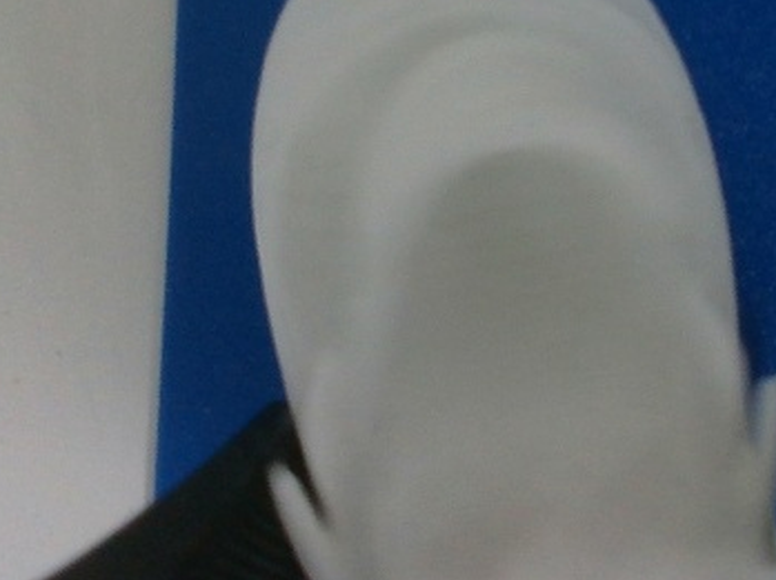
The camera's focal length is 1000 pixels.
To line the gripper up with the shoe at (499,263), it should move 0.7 centimeters left and 2.2 centimeters up.
